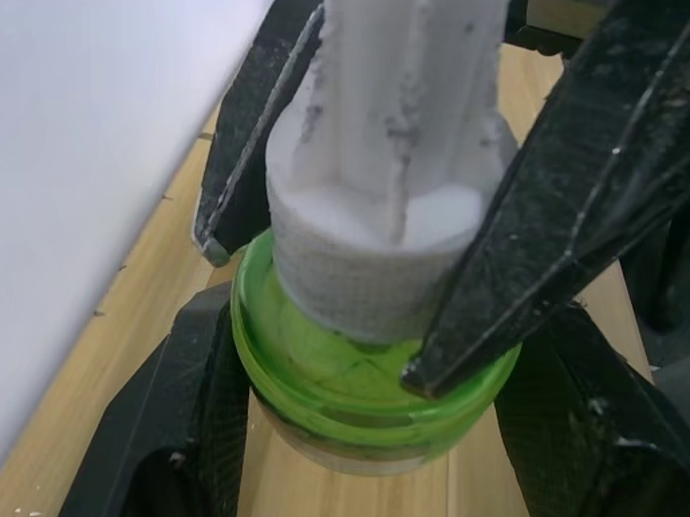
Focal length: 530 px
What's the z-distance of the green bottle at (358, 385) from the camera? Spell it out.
seven centimetres
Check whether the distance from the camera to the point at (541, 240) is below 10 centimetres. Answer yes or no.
yes
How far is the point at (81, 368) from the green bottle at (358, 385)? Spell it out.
twenty-three centimetres
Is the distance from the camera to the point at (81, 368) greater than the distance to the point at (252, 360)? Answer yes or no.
yes
